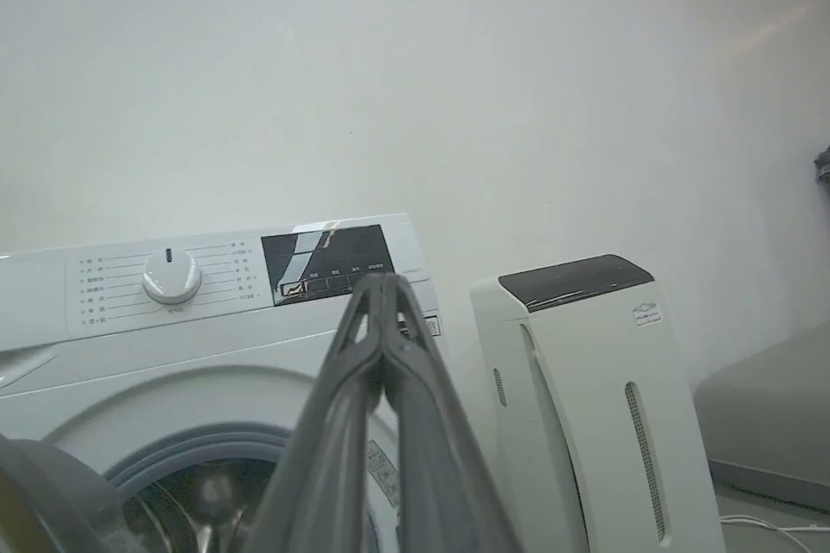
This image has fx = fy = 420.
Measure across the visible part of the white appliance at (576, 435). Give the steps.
True span ≈ 41.3 cm
Edges: (499, 451), (694, 413)
Apparent span = √((694 − 499)² + (451 − 413)²) = 199 px
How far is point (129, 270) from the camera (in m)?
0.419
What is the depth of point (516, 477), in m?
0.894
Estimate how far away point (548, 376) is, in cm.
76.6
